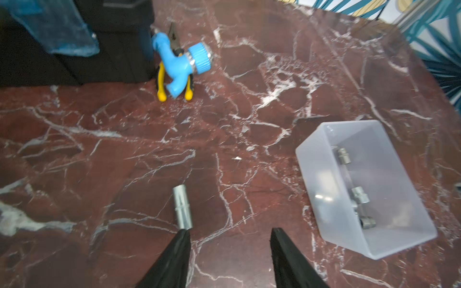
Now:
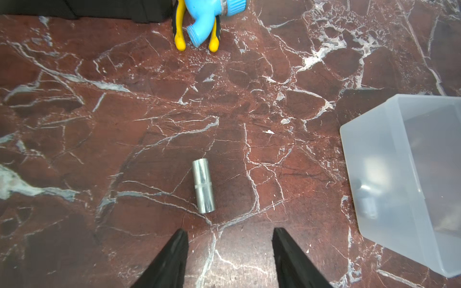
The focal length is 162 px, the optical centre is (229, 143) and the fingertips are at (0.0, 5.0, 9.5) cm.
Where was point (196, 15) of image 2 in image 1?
[173, 76]
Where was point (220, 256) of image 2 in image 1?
[199, 270]
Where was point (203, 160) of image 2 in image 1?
[181, 186]
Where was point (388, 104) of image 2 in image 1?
[318, 131]
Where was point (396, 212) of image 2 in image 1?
[346, 215]
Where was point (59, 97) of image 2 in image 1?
[63, 146]
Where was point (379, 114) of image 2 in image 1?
[316, 138]
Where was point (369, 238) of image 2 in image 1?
[330, 242]
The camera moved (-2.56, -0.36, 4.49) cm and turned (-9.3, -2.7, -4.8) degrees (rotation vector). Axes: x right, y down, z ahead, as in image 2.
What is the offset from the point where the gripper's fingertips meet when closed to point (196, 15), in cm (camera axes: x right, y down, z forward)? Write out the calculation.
Same point in image 1: (173, 76)
Lens distortion: small
Without the rotation = (173, 76) rotated by (9.3, 2.7, 4.8) degrees = (184, 39)
Disparity in y = 39 − 15 = 24 px
Pixels from centre = 39 − 143 = -104 px
Depth = (focal length × move down − pixels from centre × move ahead) / disparity = (162 × (-0.36) − (-104) × 4.49) / 24 = (-58.32 − (-466.96)) / 24 = 408.64 / 24 = 17.0 cm
Right of the camera ≈ -3.5 cm
Down from the camera ≈ -12.7 cm
From the fingertips = (right, down, depth) − fingertips = (-3.5, -12.7, 17.0) − (0.0, 5.0, 9.5) = (-3.5, -17.7, 7.5) cm
Between the fingers? no
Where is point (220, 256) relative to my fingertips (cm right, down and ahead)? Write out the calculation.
Same point in image 1: (199, 270)
Lens distortion: small
Without the rotation = (199, 270) rotated by (9.3, 2.7, 4.8) degrees = (201, 229)
Disparity in y = 229 − 256 = -27 px
Pixels from centre = 229 − 143 = 86 px
Depth = (focal length × move down − pixels from centre × move ahead) / disparity = (162 × (-0.36) − 86 × 4.49) / (-27) = (-58.32 − 386.14) / (-27) = -444.46 / (-27) = 16.5 cm
Right of the camera ≈ -1.0 cm
Down from the camera ≈ 10.9 cm
From the fingertips = (right, down, depth) − fingertips = (-1.0, 10.9, 16.5) − (0.0, 5.0, 9.5) = (-1.0, 5.9, 7.0) cm
Between the fingers? no
